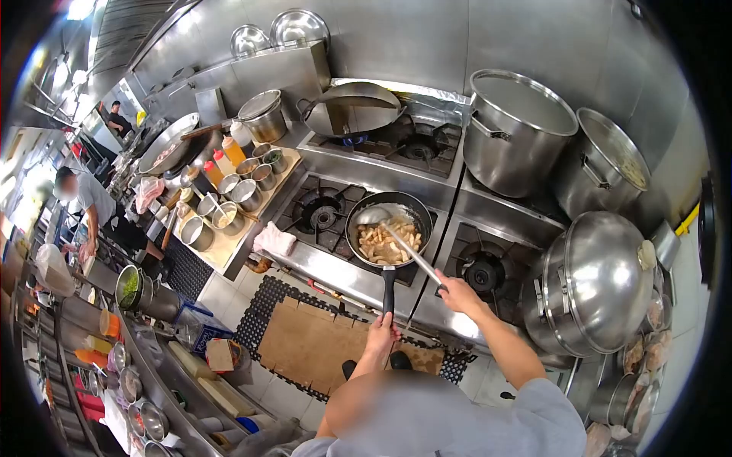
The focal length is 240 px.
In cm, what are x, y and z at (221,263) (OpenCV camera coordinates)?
(-52.8, 13.0, 80.5)

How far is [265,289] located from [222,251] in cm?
82.6

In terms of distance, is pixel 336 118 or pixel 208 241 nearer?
pixel 208 241

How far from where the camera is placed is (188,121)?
3.982 feet

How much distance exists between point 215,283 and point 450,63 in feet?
7.033

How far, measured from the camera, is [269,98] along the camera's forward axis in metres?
1.013

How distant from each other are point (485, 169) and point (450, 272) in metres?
0.373

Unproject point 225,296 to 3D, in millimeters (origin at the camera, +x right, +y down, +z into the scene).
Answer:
(-1037, 524, 1610)

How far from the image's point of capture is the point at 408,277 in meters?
0.776

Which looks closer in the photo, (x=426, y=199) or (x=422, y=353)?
(x=426, y=199)

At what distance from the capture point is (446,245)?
0.807 metres

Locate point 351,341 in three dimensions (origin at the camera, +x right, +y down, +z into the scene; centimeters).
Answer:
(-3.2, 66.6, 130.2)

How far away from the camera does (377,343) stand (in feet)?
1.689

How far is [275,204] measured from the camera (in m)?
0.998

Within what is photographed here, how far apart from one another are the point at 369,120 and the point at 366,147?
38.2 cm

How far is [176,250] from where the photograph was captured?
6.472 feet

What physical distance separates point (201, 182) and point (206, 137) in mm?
581

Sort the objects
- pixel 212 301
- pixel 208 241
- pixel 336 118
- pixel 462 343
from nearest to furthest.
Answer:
pixel 462 343 < pixel 208 241 < pixel 336 118 < pixel 212 301

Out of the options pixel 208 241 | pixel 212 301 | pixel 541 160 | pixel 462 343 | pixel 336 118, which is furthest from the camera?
pixel 212 301

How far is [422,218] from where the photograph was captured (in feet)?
2.646

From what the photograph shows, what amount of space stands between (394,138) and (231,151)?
0.759 m

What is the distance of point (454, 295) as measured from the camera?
485 millimetres

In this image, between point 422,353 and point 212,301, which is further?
point 212,301
